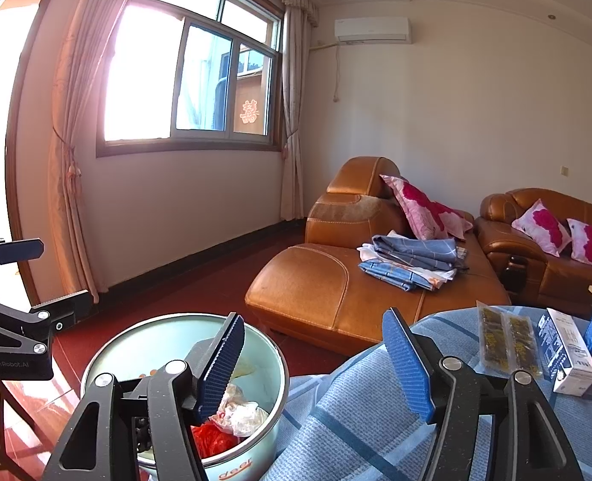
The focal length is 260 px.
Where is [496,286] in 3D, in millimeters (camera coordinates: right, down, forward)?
(748, 169, 765)

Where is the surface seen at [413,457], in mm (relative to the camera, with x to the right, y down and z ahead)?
(76, 144, 116)

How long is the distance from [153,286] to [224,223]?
75.2 cm

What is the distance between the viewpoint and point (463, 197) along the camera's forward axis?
2049mm

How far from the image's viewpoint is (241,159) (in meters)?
1.997

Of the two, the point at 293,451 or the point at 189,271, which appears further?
the point at 189,271

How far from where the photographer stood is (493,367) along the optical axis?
7.34 inches

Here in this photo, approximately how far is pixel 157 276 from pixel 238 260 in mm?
652

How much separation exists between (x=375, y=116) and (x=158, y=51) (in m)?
1.960

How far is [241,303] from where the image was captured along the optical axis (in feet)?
4.575

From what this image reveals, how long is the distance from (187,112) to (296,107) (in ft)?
3.762

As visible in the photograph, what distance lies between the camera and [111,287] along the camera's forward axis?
46.27 inches

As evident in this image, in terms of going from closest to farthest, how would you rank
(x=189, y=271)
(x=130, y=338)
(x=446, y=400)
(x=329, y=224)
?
(x=446, y=400), (x=130, y=338), (x=329, y=224), (x=189, y=271)

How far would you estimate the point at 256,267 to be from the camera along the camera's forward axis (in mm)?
1856

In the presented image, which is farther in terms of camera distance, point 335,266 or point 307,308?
point 335,266

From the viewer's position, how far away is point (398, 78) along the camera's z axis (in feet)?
6.667

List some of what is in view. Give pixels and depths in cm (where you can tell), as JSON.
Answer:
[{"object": "orange leather sofa", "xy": [357, 292], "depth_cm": 81.1}, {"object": "blue checked tablecloth", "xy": [348, 445], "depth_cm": 13.2}, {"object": "bin", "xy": [255, 463]}]

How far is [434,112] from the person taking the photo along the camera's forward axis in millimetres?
1974
